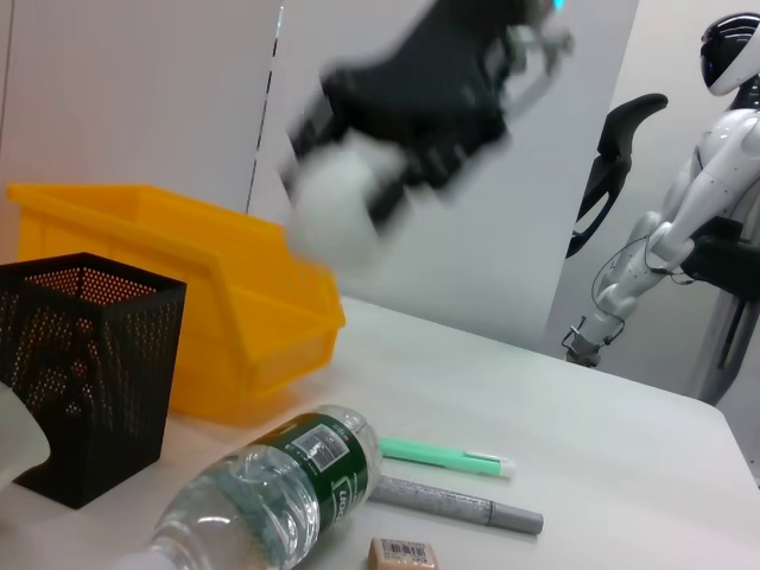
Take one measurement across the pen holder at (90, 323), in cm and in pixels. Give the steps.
True size ≈ 13.9 cm
Opposite edges: (92, 255), (92, 499)
Apparent size = 499 - 255 = 244 px
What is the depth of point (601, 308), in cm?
196.1
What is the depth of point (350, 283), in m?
0.915
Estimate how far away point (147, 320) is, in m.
0.381
